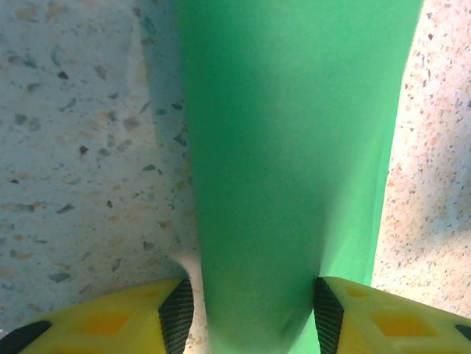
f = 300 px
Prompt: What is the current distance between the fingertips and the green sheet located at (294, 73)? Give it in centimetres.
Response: ~6.4cm

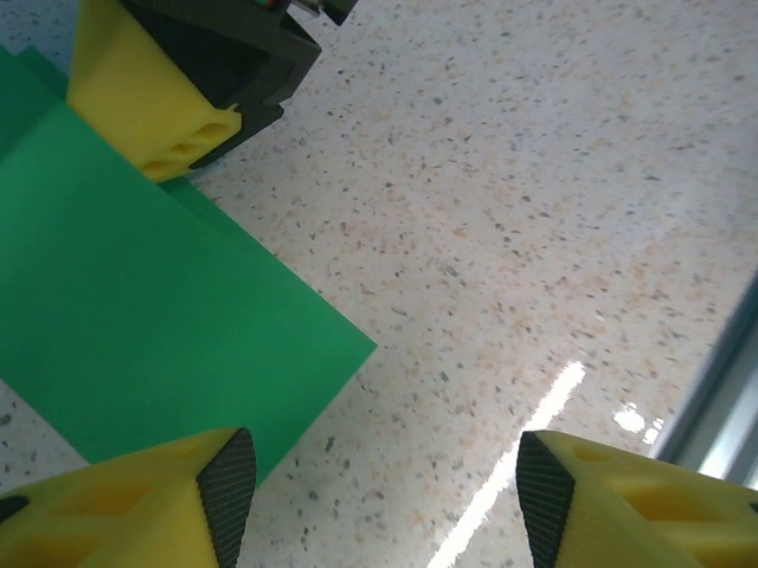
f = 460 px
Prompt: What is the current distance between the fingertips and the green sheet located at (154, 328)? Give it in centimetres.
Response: ~8.5cm

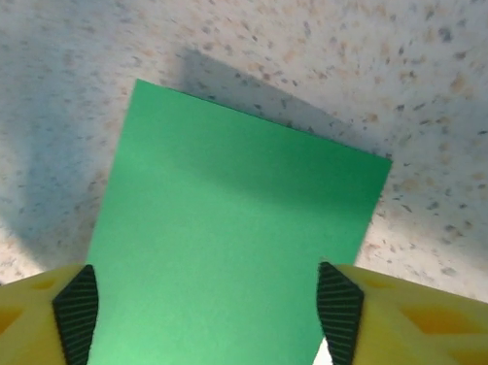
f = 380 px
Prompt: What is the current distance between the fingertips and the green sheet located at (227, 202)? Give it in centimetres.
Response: ~4.6cm

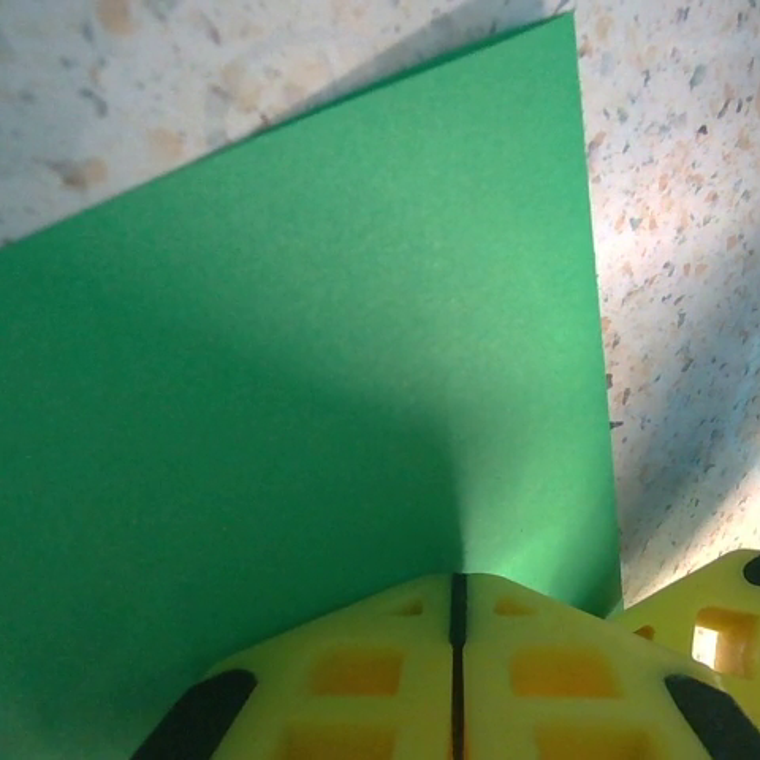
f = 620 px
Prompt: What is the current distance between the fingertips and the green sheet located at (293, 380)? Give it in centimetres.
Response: ~4.9cm

